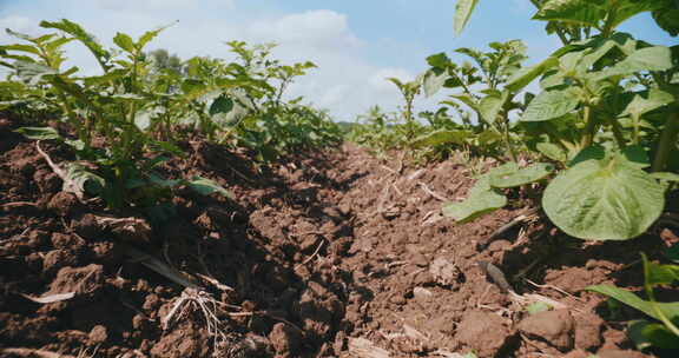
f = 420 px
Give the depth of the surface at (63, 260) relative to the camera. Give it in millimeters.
249 mm from the camera.
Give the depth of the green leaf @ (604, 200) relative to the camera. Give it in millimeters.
221 mm from the camera.
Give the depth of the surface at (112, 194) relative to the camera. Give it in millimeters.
288 mm from the camera.
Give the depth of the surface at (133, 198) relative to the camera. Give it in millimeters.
307 mm from the camera.
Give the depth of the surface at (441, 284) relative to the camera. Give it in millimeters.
315 mm from the camera.
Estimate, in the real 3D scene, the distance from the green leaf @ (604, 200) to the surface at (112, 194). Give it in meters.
Somewhere around 0.305 m.
